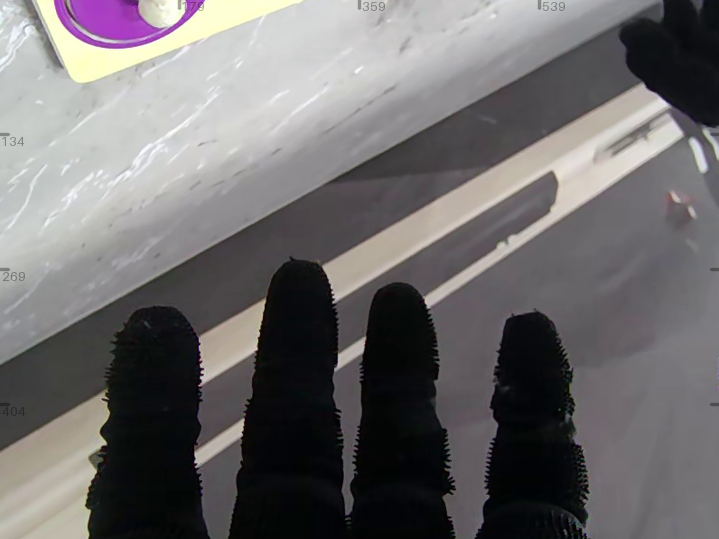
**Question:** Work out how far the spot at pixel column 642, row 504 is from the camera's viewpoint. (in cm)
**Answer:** About 60.6 centimeters.

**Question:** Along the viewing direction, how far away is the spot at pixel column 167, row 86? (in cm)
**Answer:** About 21.5 centimeters.

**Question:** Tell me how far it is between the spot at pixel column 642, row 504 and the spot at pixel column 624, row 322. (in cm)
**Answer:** About 23.8 centimeters.

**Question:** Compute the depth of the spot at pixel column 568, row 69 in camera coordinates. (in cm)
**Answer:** About 65.4 centimeters.

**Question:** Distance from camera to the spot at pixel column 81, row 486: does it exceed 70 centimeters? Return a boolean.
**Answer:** False

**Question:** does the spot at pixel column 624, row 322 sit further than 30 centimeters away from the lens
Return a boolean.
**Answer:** True

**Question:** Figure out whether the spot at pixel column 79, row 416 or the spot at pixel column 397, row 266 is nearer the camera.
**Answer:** The spot at pixel column 79, row 416.

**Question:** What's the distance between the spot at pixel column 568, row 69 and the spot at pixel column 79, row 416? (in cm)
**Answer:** About 68.5 centimeters.

